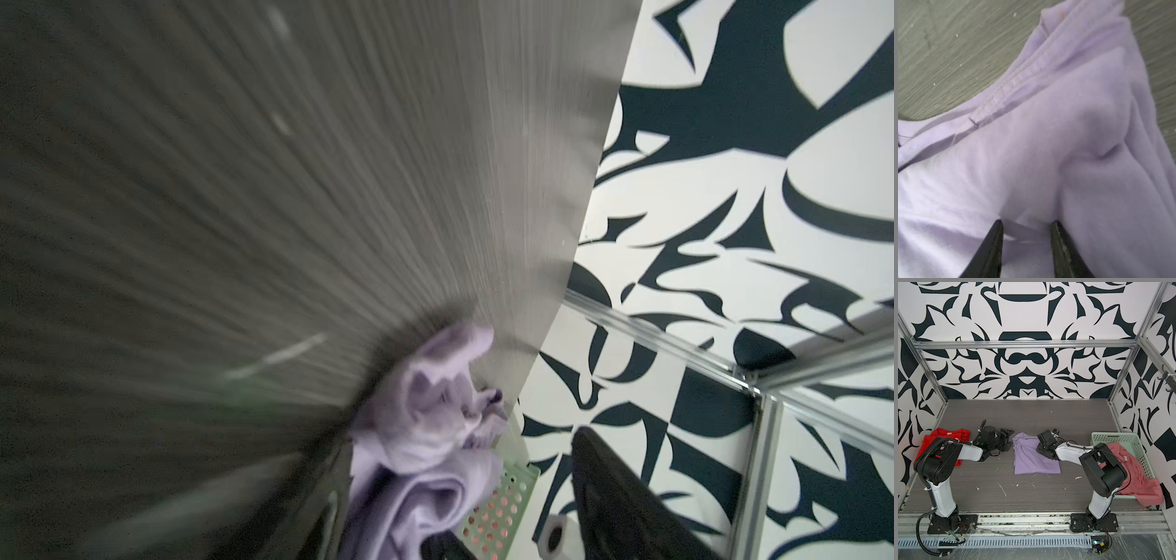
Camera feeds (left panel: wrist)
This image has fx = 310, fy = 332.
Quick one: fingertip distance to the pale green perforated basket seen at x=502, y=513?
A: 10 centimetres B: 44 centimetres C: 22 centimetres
B
